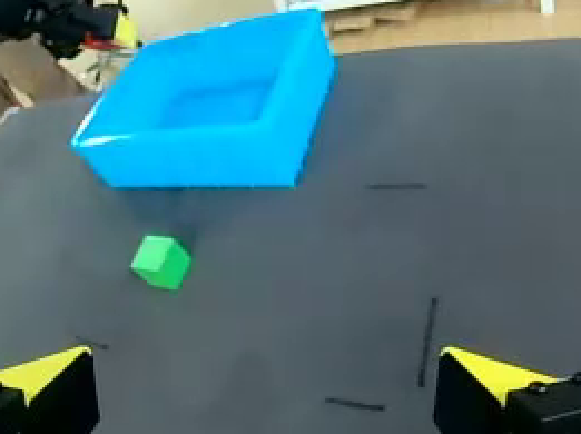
To centre the green cube at pixel [163, 259], which direction would be counterproductive to pan, left or right? Right
If the green cube at pixel [163, 259] were knocked straight sideways toward the closer of the photo's left and right edges, which edge would it head for, left or right? Left
